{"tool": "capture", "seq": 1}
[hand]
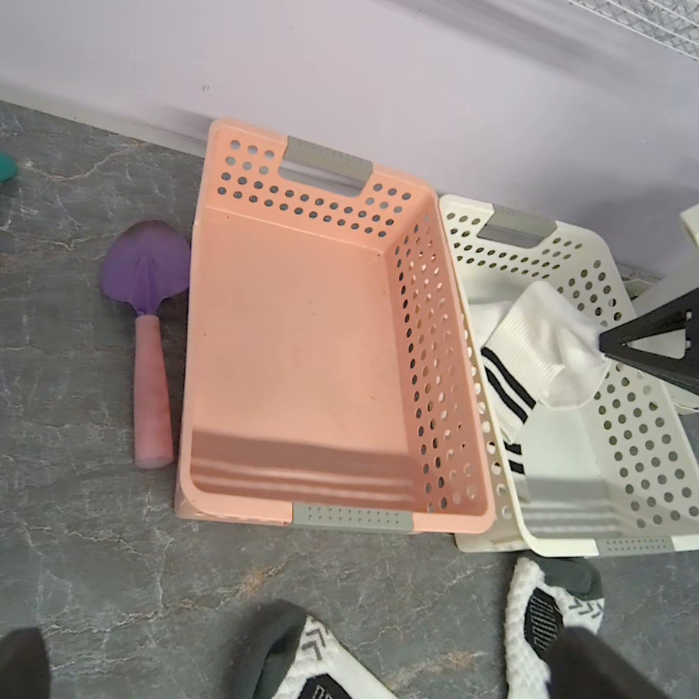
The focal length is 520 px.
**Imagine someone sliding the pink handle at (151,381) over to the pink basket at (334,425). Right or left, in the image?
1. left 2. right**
2

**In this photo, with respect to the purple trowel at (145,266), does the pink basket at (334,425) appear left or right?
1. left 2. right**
2

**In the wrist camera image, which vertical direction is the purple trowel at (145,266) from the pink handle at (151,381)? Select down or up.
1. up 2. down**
1

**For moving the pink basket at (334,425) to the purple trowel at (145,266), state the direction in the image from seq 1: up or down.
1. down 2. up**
2

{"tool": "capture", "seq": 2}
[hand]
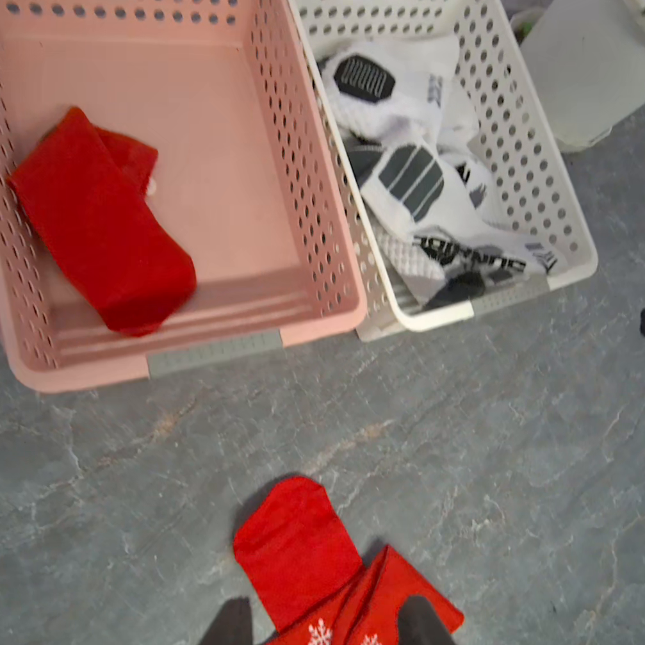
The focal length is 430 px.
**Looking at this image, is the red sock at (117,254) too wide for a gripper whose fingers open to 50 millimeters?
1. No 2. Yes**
2

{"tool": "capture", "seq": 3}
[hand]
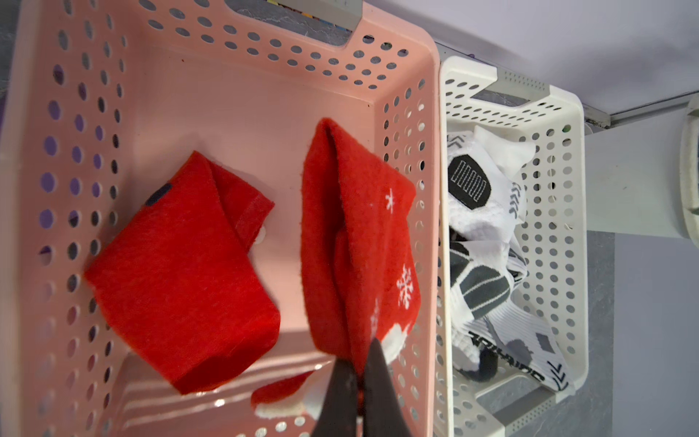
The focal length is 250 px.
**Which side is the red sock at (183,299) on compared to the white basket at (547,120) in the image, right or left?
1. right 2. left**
2

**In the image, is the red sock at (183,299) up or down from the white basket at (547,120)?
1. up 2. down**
2

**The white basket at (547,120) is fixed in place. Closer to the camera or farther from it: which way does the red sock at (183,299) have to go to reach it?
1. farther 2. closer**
1

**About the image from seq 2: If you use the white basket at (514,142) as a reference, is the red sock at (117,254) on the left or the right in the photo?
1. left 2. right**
1

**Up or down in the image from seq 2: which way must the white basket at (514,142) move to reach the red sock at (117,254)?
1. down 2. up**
1

